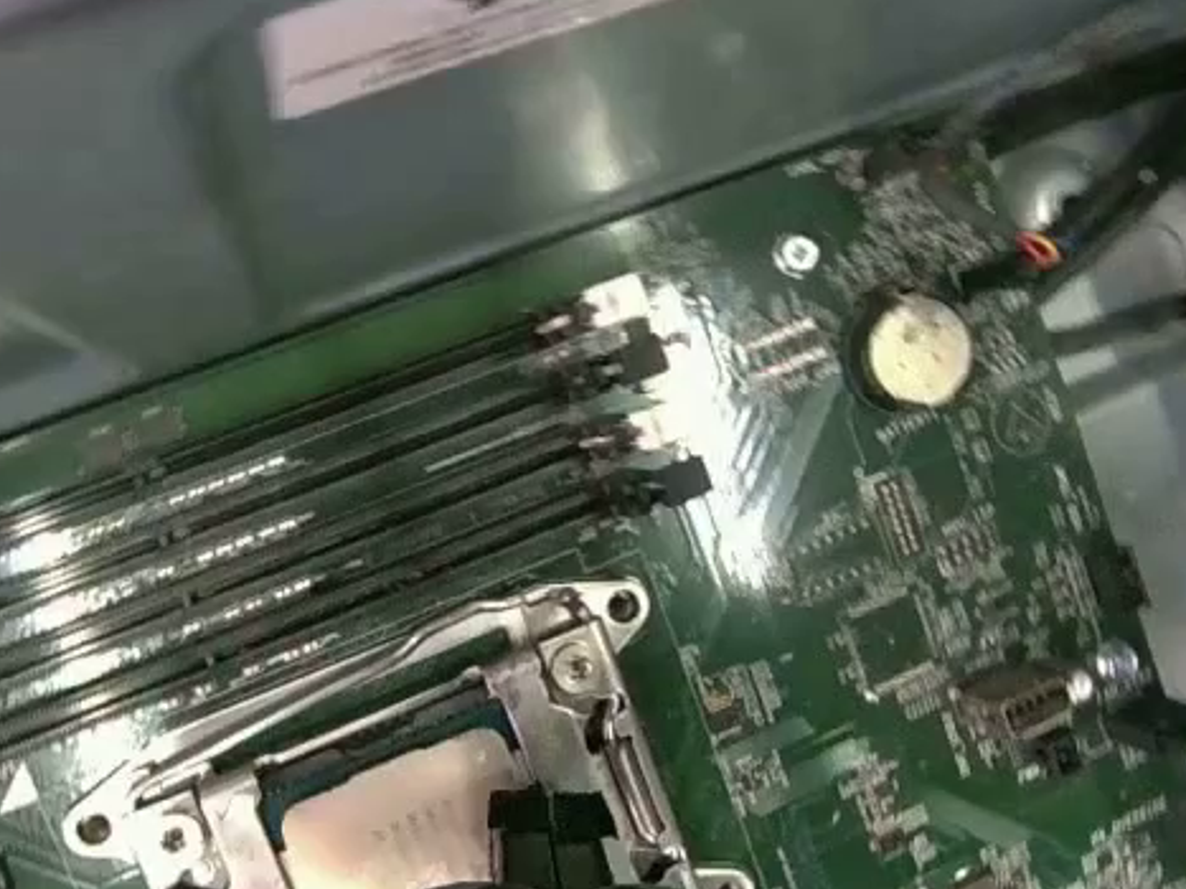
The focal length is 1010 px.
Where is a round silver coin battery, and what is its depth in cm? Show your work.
Location: (915, 349)
Edges: (918, 295), (918, 402)
Apparent size = 402 - 295 = 107 px
Physical size ~ 1.9 cm
Distance = focal length * physical size / apparent size = 1010 * 1.9 / 107 = 17.9 cm
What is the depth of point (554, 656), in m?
0.169
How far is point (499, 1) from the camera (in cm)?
6.0
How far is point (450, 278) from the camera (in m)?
0.168
